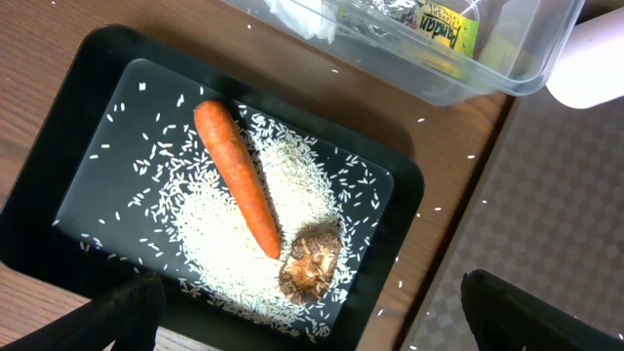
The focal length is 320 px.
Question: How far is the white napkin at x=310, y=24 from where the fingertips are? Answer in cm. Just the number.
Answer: 21

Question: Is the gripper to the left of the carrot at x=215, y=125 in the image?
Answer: no

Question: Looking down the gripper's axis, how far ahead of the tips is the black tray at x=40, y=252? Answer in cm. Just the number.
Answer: 12

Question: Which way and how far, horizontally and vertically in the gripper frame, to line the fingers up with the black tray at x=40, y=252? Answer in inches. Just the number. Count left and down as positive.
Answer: [8, 3]

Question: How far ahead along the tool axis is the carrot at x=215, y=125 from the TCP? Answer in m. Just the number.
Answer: 0.16

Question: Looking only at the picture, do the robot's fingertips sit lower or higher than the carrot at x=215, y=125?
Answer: lower

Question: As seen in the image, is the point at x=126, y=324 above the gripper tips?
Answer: no

